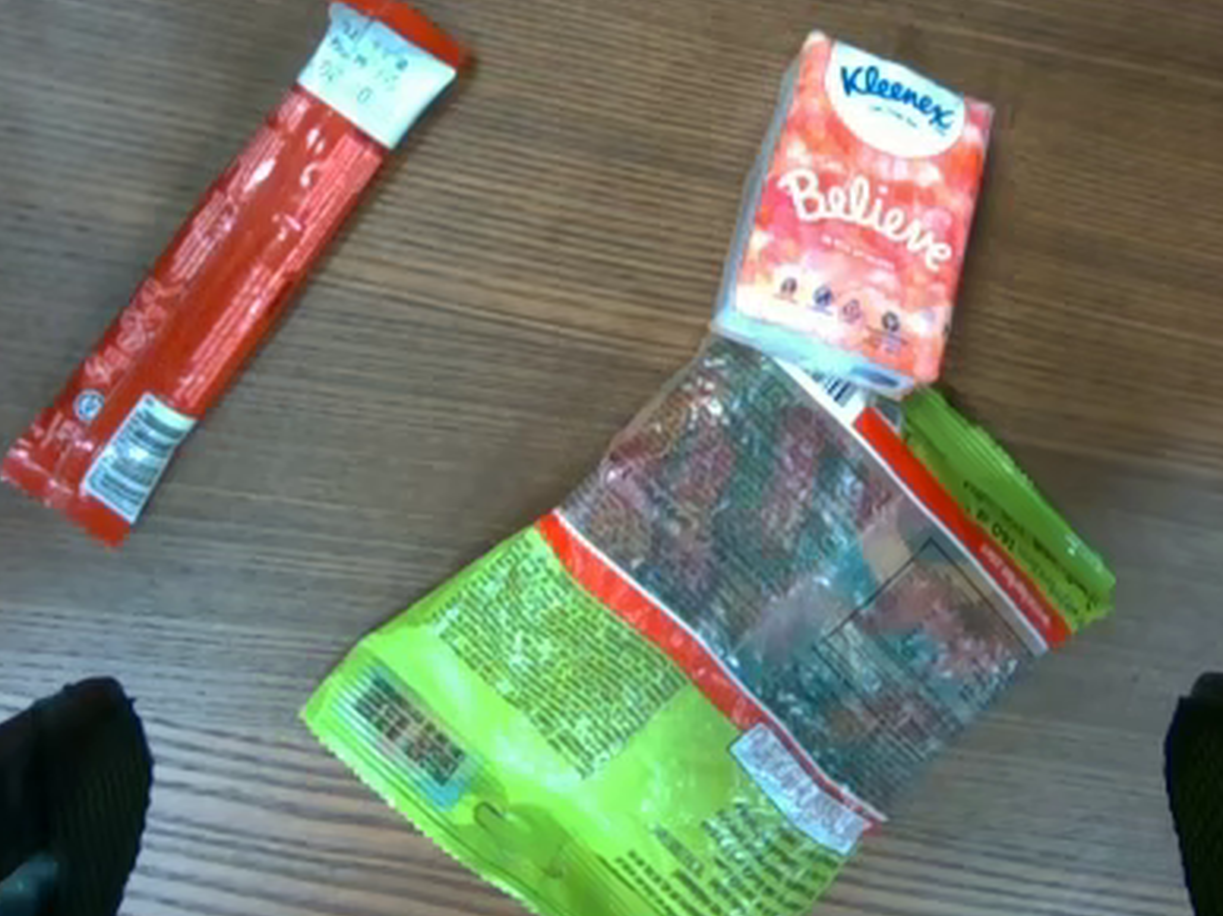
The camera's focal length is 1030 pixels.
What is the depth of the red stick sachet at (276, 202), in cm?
25.6
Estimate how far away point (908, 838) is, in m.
0.297
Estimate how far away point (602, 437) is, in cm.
27.3
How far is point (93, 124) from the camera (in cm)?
25.0
